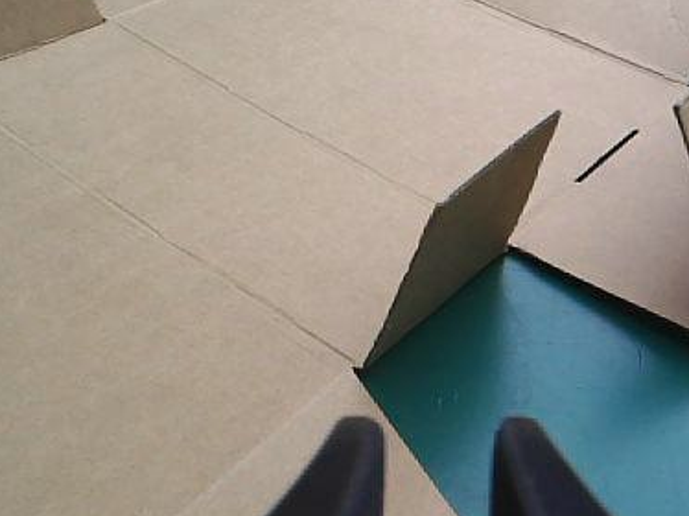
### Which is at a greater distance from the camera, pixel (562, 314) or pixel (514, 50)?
pixel (514, 50)

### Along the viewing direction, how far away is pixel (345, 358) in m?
0.345

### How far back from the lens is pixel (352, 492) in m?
0.097

